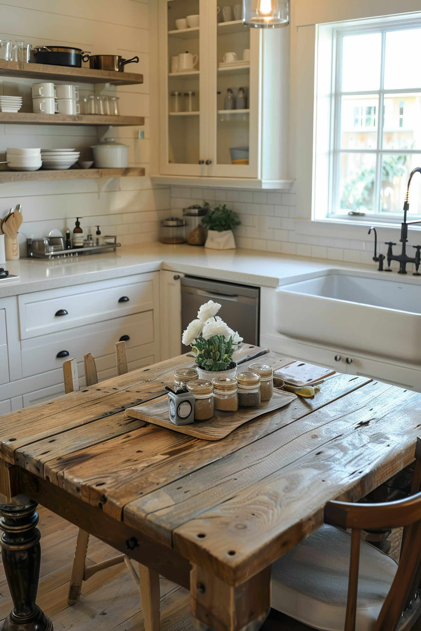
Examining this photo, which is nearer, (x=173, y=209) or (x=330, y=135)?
(x=330, y=135)

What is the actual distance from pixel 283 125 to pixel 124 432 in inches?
103

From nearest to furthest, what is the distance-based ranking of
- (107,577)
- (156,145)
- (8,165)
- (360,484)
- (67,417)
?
(360,484)
(67,417)
(107,577)
(8,165)
(156,145)

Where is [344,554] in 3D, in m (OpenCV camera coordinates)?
(0.36, 0.64, 1.62)

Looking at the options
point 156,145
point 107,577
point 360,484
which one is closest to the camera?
point 360,484

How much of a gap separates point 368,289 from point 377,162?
0.81 meters

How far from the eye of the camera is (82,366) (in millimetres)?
3373

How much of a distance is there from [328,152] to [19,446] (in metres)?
2.87

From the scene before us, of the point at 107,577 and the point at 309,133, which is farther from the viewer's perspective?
the point at 309,133

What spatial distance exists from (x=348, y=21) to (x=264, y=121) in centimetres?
70

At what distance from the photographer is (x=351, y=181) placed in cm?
378

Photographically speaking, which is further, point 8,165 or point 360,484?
point 8,165

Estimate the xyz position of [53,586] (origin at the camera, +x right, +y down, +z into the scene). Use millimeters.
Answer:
(-593, 1025, 2299)

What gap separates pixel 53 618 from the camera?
213cm

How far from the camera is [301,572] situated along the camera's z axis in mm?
1531

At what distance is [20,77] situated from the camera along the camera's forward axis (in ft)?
11.6

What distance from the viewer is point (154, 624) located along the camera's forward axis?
1773 mm

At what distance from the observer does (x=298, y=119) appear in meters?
3.72

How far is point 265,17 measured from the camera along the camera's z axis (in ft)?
7.16

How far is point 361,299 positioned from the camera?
346 cm

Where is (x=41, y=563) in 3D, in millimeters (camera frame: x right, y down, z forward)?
(-688, 1007, 2467)

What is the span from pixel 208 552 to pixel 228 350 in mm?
786

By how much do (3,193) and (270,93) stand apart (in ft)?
5.57
